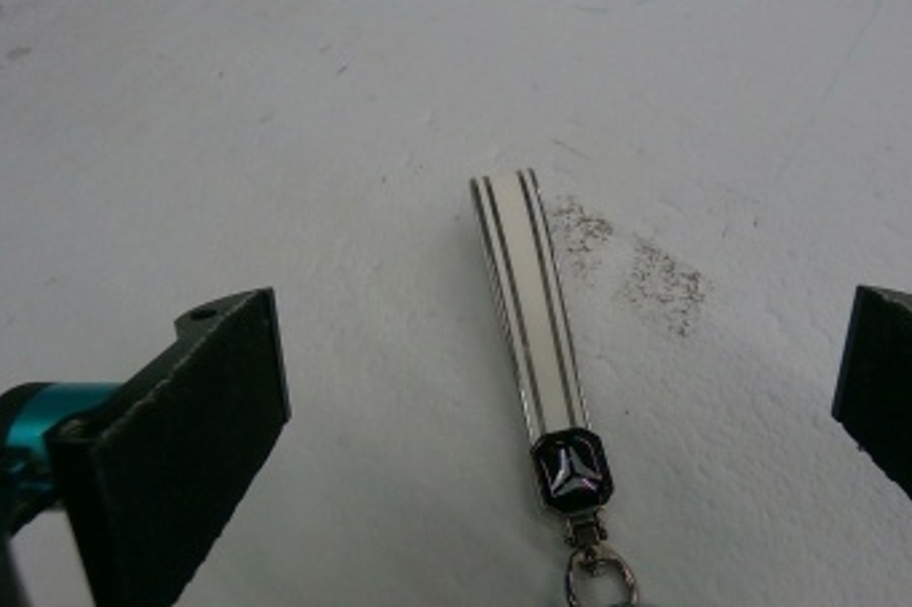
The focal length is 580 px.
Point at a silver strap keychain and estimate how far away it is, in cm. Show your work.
Position in the image: (538, 348)
Endpoints: (523, 399), (578, 386)
Size in the image = √((578 - 523)² + (399 - 386)²) = 57 px
Real size ≈ 1.3 cm
Distance = focal length · real size / size in the image = 580 · 1.3 / 57 = 13.2 cm
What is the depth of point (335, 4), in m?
0.225
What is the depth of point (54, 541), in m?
0.126
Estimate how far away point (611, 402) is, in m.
0.141
